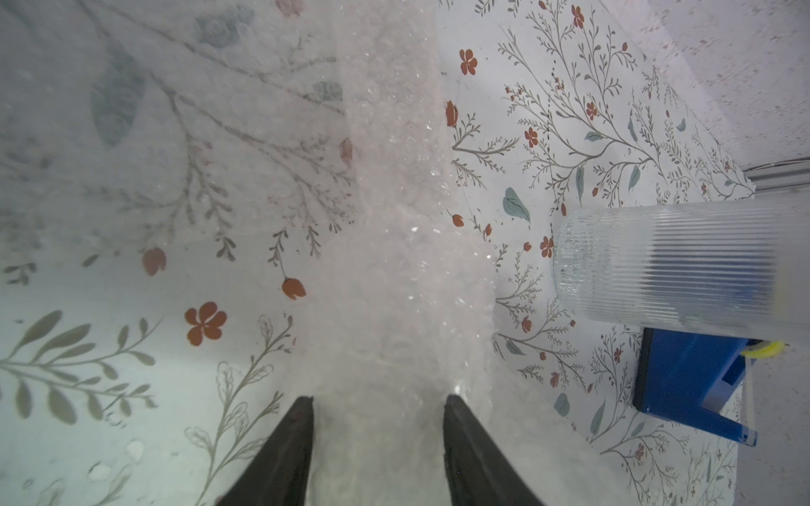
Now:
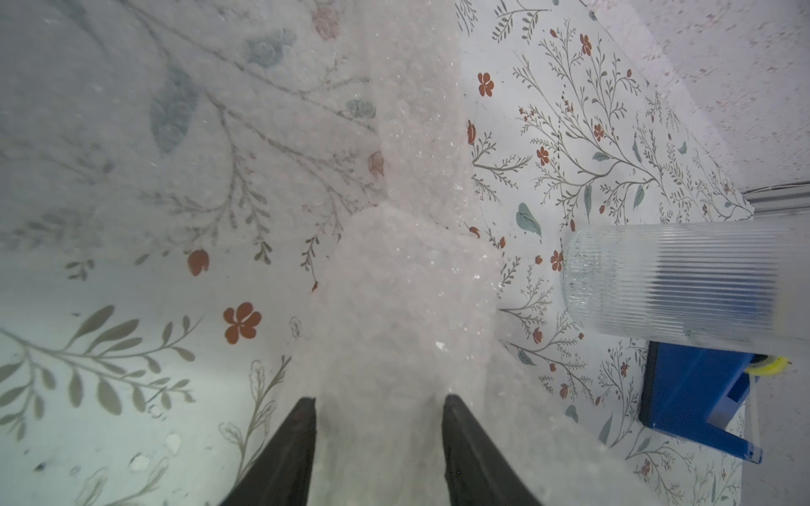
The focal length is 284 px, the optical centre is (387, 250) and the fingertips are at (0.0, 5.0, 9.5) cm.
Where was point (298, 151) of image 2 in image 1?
[259, 139]
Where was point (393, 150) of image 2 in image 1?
[363, 134]
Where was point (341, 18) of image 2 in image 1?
out of view
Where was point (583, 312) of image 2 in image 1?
[574, 299]
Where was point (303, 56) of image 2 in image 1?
[261, 34]
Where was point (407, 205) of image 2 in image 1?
[379, 193]
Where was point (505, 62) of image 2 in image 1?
[489, 37]
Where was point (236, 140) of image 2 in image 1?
[190, 129]
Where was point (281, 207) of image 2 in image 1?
[244, 200]
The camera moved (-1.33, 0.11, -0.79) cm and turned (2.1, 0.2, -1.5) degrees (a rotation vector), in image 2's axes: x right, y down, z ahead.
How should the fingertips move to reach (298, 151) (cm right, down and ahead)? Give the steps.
Same point in image 1: (259, 139)
Lens distortion: small
With the camera's turn undone = (259, 139) rotated by (-2.1, -0.2, 1.5) degrees = (262, 147)
Shift in x = 262 - 298 = -36 px
Pixels from centre = 262 - 387 = -125 px
Depth = (focal length * move right - pixels from centre * move ahead) / shift = (284 * (-1.33) - (-125) * (-0.79)) / (-36) = (-377.72 - 98.75) / (-36) = -476.47 / (-36) = 13.2 cm
Right of the camera ~ -4.2 cm
Down from the camera ~ -4.3 cm
From the fingertips = (right, down, depth) - fingertips = (-4.2, -4.3, 13.2) - (0.0, 5.0, 9.5) = (-4.2, -9.3, 3.7) cm
Would closing now pinch that exact spot? no
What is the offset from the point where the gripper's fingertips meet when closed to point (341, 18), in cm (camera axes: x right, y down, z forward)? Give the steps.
Same point in image 1: out of view, so can't triangulate
Depth ~ 14.7 cm
Right of the camera ~ -2.4 cm
Down from the camera ~ -11.3 cm
From the fingertips = (right, down, depth) - fingertips = (-2.4, -11.3, 14.7) - (0.0, 5.0, 9.5) = (-2.4, -16.3, 5.2) cm
Would closing now pinch that exact spot? no
